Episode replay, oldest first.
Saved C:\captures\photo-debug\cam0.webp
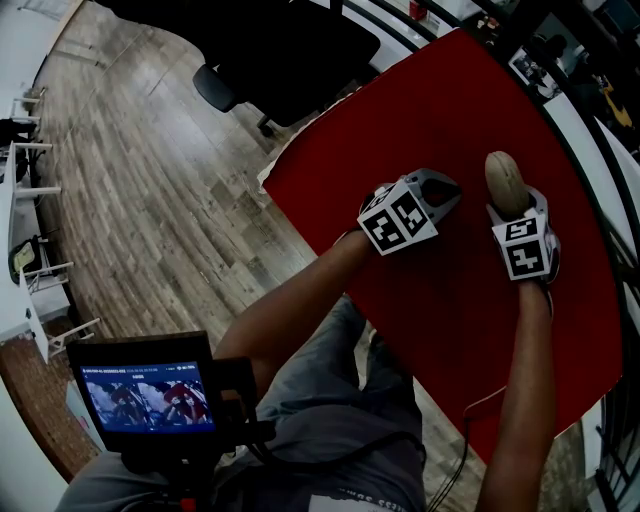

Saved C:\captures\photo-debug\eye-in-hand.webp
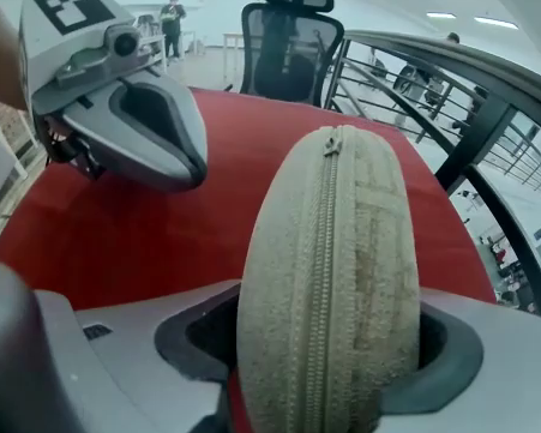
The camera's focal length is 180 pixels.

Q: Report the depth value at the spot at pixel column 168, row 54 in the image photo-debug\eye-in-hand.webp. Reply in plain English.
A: Maybe 3.25 metres.
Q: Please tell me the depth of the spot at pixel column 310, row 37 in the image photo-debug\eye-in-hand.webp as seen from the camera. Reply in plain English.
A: Roughly 0.66 metres from the viewpoint.
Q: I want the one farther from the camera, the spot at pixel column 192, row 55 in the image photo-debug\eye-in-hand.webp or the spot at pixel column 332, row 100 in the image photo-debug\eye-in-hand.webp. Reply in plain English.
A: The spot at pixel column 192, row 55 in the image photo-debug\eye-in-hand.webp, by depth.
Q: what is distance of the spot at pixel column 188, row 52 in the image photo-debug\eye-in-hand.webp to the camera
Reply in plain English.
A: Approximately 3.96 metres.
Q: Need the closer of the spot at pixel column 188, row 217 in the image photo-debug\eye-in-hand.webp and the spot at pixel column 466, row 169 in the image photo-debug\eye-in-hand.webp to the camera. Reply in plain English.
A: The spot at pixel column 188, row 217 in the image photo-debug\eye-in-hand.webp is closer to the camera.
